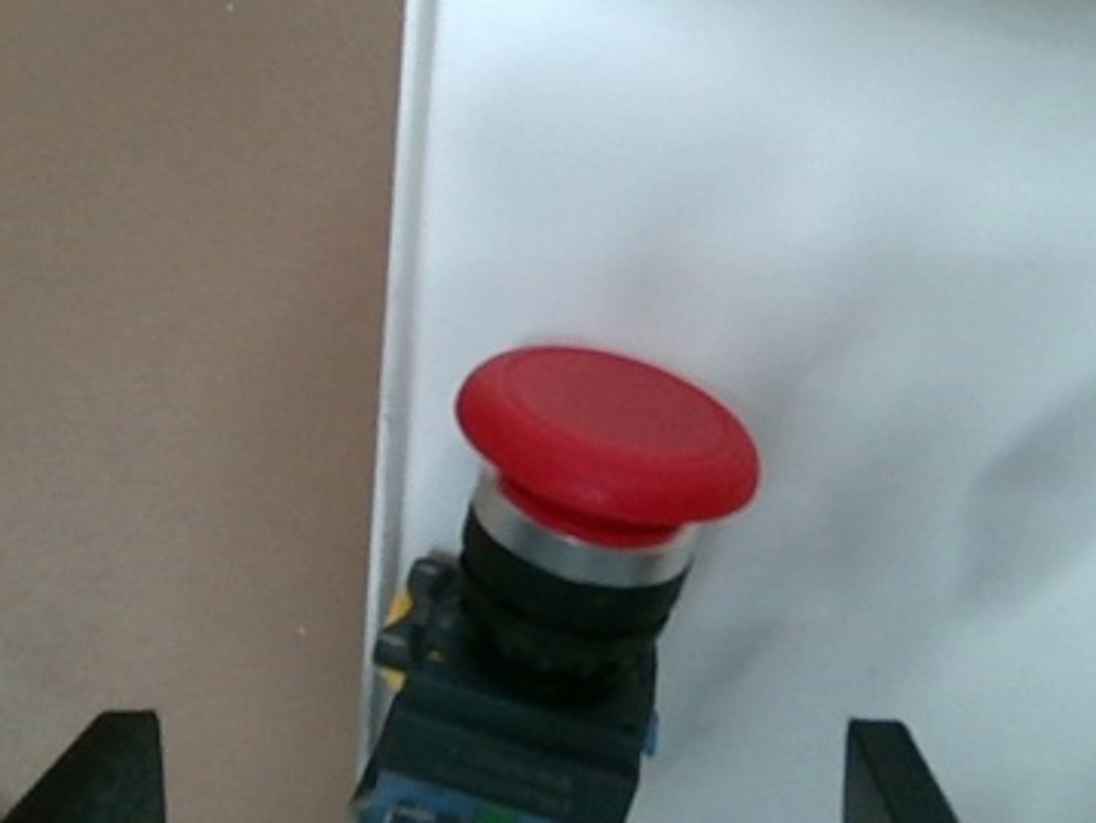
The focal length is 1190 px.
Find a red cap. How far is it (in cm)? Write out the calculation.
Position in the image: (607, 451)
Opposite edges: (457, 399), (747, 496)
Apparent size = √((747 − 457)² + (496 − 399)²) = 306 px
Physical size ≈ 3.9 cm
Depth = focal length × physical size / apparent size = 1190 × 3.9 / 306 = 15.2 cm
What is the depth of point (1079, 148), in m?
0.15
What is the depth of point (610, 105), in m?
0.15
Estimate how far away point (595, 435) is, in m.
0.14
